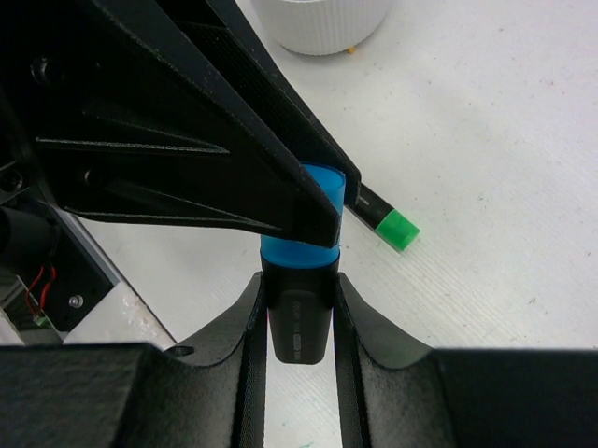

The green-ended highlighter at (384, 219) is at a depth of 34 cm.
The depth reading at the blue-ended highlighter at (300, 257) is 12 cm.
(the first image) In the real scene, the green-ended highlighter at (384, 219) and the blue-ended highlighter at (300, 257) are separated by 23 cm, point to point.
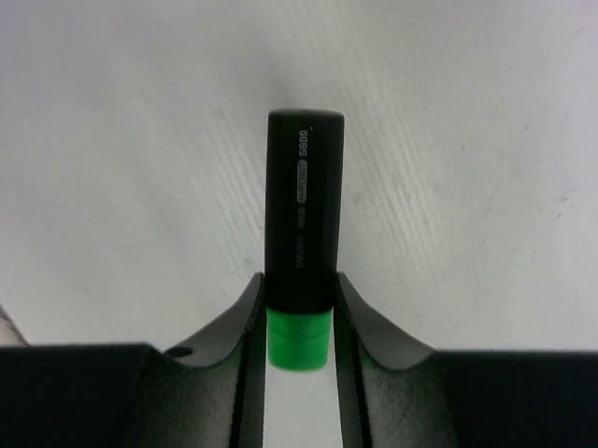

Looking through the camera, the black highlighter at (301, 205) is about 12 cm away.
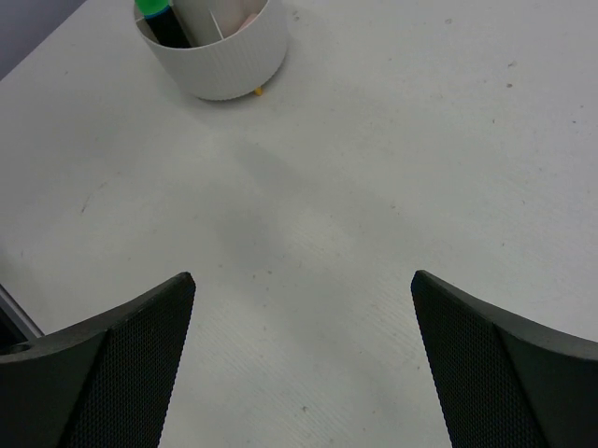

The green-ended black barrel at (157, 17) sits 34 cm from the camera.
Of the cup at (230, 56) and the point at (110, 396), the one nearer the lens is the point at (110, 396).
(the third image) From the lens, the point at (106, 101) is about 46 cm away.
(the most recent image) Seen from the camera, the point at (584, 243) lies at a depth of 32 cm.
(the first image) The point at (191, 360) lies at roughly 7 cm from the camera.
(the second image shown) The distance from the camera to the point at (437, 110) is 18 cm.
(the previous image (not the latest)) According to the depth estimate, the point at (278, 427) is 23 cm from the camera.
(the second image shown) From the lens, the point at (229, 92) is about 18 cm away.
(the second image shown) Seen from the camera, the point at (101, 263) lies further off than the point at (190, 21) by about 3 cm.
